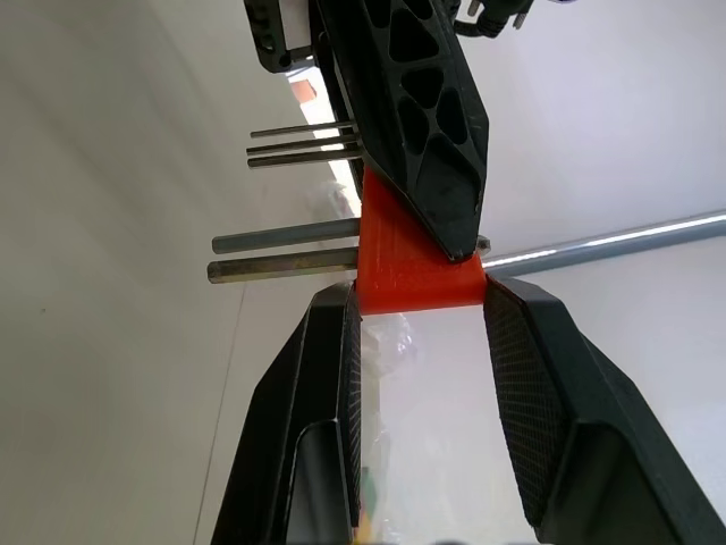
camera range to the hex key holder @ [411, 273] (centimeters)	9.1
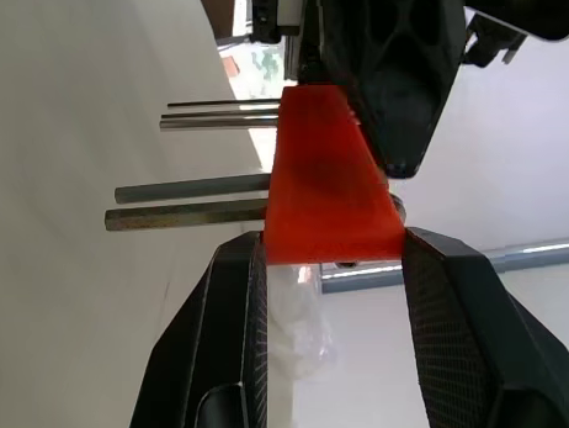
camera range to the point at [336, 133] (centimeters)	11.0
